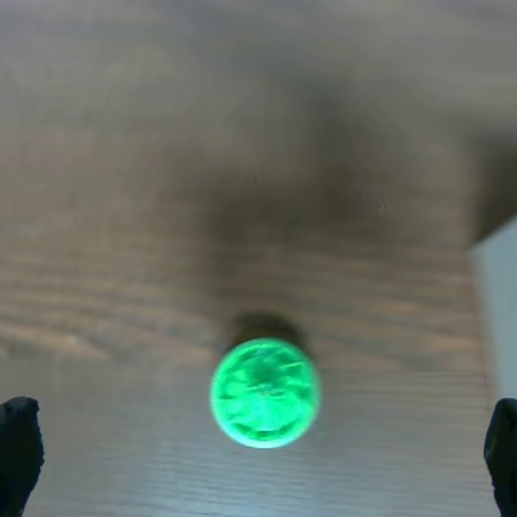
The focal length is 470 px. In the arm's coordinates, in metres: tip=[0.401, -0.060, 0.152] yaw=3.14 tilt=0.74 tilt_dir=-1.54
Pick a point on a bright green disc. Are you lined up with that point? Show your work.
Bright green disc: at (264, 389)
Going straight down, the gripper lands at: (263, 406)
Offset right in the image ≈ 0.001 m
Offset up in the image ≈ 0.008 m
Image right, in the arm's axes = (cos(yaw), sin(yaw)) = (cos(3.14), sin(3.14)) = (-1.000, 0.002)
Image up, in the arm's axes = (-sin(yaw), cos(yaw)) = (-0.002, -1.000)
Move = offset right × image right + offset up × image up = 0.001 × (-1.000, 0.002) + 0.008 × (-0.002, -1.000) = (-0.001, -0.008) m
Goal = tip + move = (0.401, -0.060) + (-0.001, -0.008) = (0.400, -0.068) m
Distance to move = √((-0.001)² + (-0.008)²) = 0.008 m
Lined up (within 0.02 m)? 0.008 < 0.02, so yes
